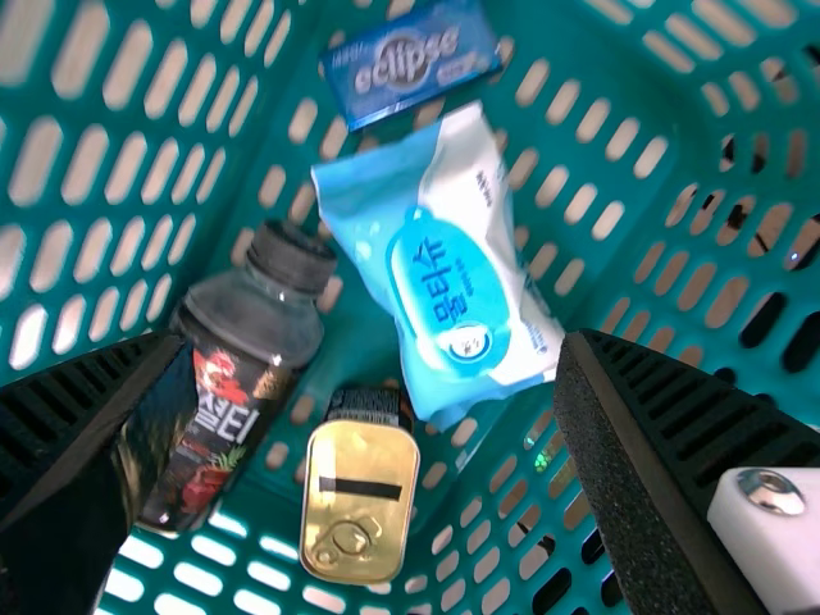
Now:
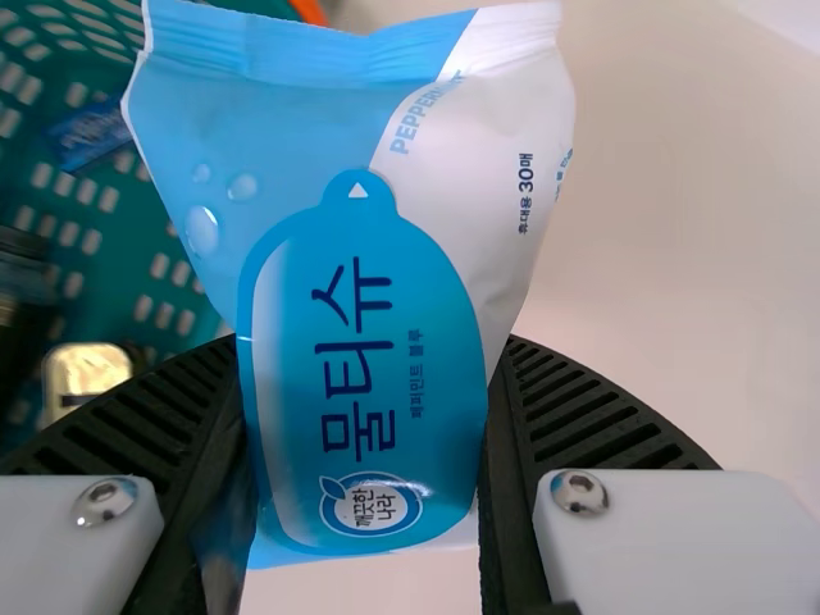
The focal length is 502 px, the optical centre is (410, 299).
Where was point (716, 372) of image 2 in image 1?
out of view
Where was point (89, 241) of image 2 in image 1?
hidden
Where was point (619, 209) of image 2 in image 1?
out of view
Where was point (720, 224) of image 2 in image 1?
out of view
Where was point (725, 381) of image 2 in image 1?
out of view
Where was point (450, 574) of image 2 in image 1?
out of view
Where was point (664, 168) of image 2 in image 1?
out of view
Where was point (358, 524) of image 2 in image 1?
moved
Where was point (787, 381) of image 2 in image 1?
out of view
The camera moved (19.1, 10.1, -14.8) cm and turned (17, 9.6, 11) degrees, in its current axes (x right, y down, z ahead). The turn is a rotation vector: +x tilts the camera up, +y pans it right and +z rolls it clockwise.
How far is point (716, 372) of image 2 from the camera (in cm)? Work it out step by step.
Same point in image 1: out of view, so can't triangulate
Depth by eye ≈ 34.8 cm
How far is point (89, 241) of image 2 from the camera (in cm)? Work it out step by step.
Same point in image 1: hidden, so can't triangulate
Depth by eye ≈ 40.2 cm
